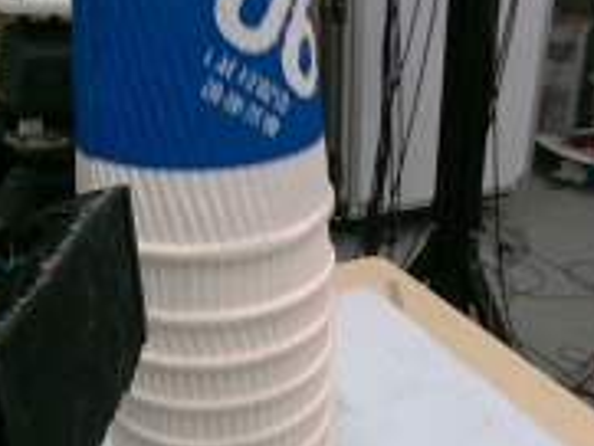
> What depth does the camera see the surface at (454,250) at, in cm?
154.6
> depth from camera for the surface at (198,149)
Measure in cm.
18.0
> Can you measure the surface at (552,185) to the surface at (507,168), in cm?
46.0
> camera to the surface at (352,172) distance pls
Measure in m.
2.266
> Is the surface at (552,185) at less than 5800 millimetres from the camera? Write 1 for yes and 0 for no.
1
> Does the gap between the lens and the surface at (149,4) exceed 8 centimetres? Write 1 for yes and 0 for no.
1
